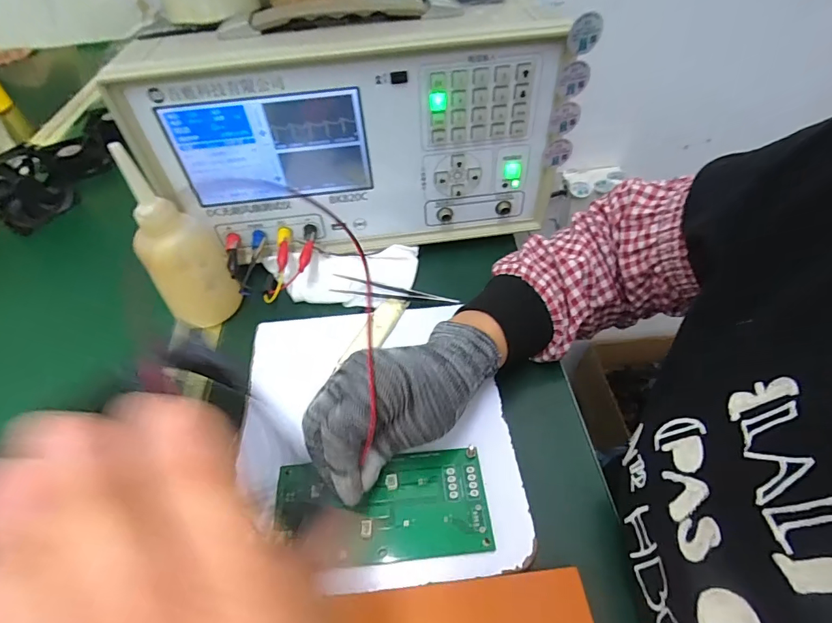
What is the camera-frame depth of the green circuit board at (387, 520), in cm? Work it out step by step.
Edge pixels: (274, 519), (486, 498)
Real size across the view ≈ 13.6 cm
Apparent size = √((486 - 274)² + (519 - 498)²) = 213 px
Focal length ≈ 430 px
Depth = focal length · real size / apparent size = 430 · 13.6 / 213 = 27.5 cm
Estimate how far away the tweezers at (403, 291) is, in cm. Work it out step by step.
Edge pixels: (340, 278), (460, 300)
Real size across the view ≈ 11.5 cm
Apparent size = √((460 - 340)² + (300 - 278)²) = 122 px
Depth = focal length · real size / apparent size = 430 · 11.5 / 122 = 40.5 cm
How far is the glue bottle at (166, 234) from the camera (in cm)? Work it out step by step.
Edge pixels: (114, 142), (221, 324)
Real size across the view ≈ 17.8 cm
Apparent size = √((221 - 114)² + (324 - 142)²) = 211 px
Depth = focal length · real size / apparent size = 430 · 17.8 / 211 = 36.3 cm
